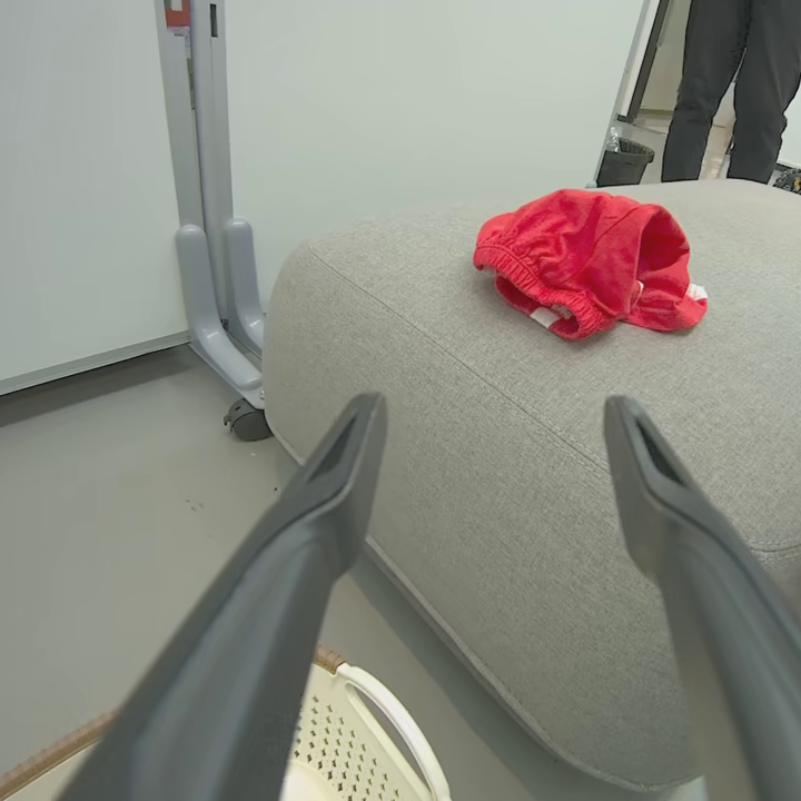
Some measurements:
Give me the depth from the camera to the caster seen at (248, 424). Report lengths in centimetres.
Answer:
73.8 cm.
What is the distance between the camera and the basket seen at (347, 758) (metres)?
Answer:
0.407 m.
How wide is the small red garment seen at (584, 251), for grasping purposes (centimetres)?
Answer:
10.5 cm.
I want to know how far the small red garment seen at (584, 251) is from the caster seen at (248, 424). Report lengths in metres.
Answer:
0.543 m.
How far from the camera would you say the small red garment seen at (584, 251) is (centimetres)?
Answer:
39.8 cm.
